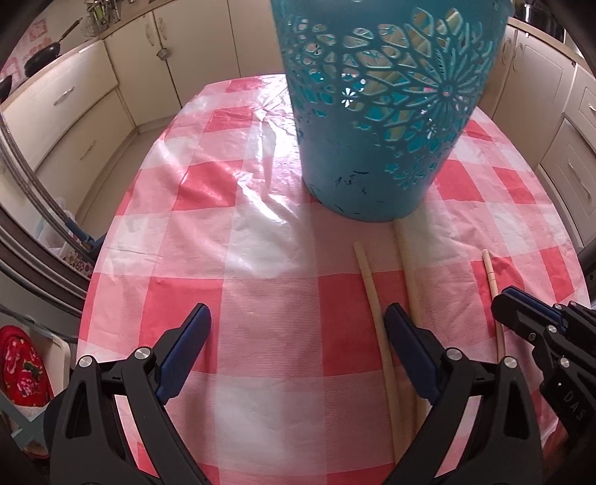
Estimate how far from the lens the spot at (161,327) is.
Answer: 0.113 meters
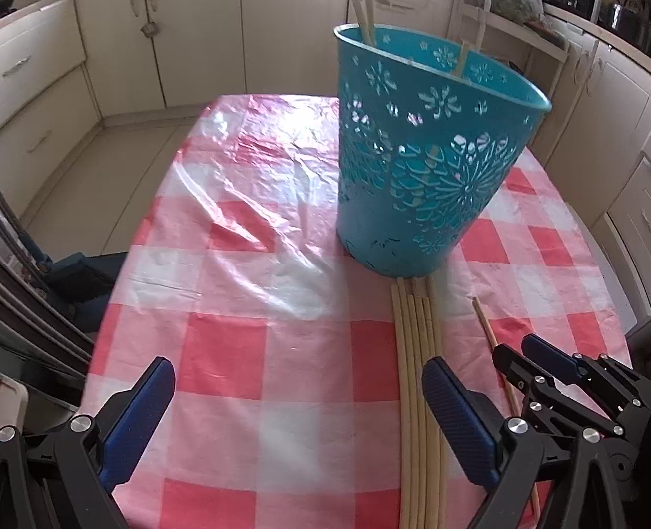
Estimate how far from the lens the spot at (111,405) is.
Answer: 0.069 meters
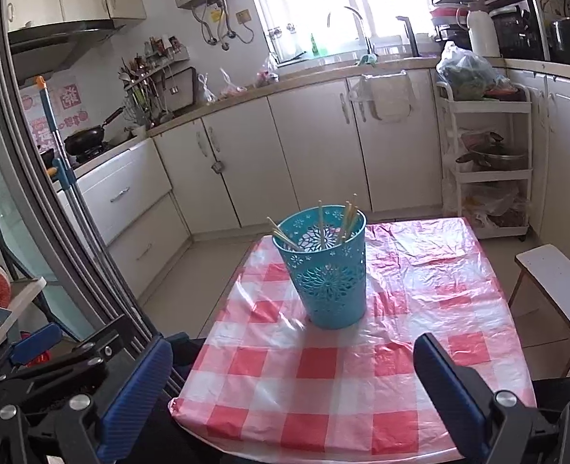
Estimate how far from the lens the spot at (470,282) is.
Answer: 0.427 meters
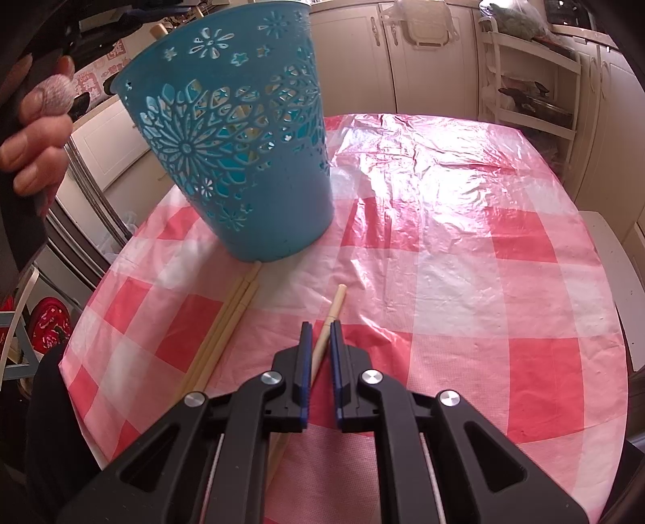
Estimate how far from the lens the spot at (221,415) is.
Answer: 0.064 meters
